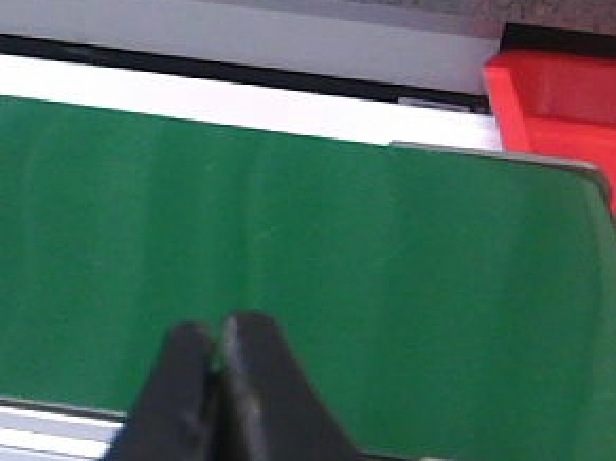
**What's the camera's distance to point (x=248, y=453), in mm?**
88 mm

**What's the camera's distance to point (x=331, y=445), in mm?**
88 mm

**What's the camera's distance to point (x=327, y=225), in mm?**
333 mm

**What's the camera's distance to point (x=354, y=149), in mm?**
374 mm

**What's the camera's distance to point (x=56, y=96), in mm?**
524 mm

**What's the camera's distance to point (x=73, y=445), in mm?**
258 mm

